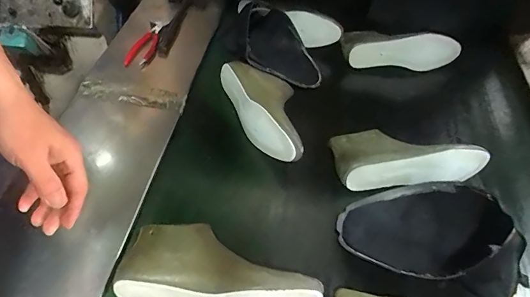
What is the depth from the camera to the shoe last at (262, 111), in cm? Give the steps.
Edges: (241, 62), (290, 162)
Real size across the line of sight ≈ 22.3 cm
Size in pixels = √((290 − 241)² + (162 − 62)²) = 111 px
Focal length ≈ 370 px
Distance = focal length × real size ÷ size in pixels = 370 × 22.3 ÷ 111 = 74.3 cm
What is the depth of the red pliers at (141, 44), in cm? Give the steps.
Edges: (157, 21), (127, 66)
Real size across the line of sight ≈ 12.8 cm
Size in pixels = √((157 − 127)² + (66 − 21)²) = 54 px
Distance = focal length × real size ÷ size in pixels = 370 × 12.8 ÷ 54 = 87.7 cm
